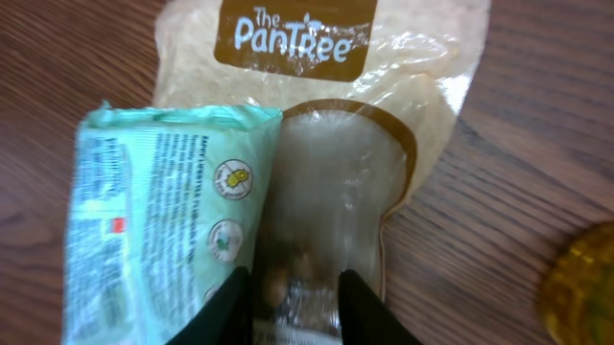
### how far forward along the gripper's pointing direction is the yellow bottle at column 577, row 292 relative to the finger tips
Reply in plain English.
The yellow bottle at column 577, row 292: 18 mm.

### Which gripper-frame move puts the fingers right at the teal packet at column 174, row 166? Reply in plain English.
That's 42 mm to the left, 30 mm up and 21 mm forward.

### Gripper-to-brown-and-cream snack pouch at column 361, row 63 alignment offset, please. Reply in plain English.
It needs 24 mm to the right and 58 mm up.

### How far ahead of the fingertips is the brown-and-cream snack pouch at column 361, row 63, measured along the gripper's pointing direction? Reply in plain English.
Around 68 mm forward.

